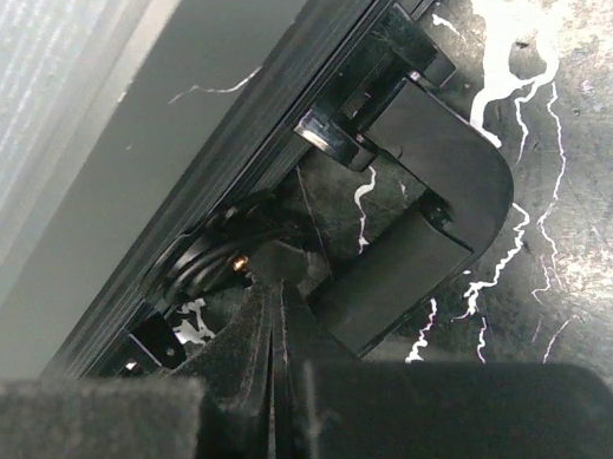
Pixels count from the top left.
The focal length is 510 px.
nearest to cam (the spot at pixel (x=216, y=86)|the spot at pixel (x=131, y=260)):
spot at pixel (x=216, y=86)
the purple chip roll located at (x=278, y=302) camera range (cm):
can't see any purple chip roll
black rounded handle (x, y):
(x=439, y=171)
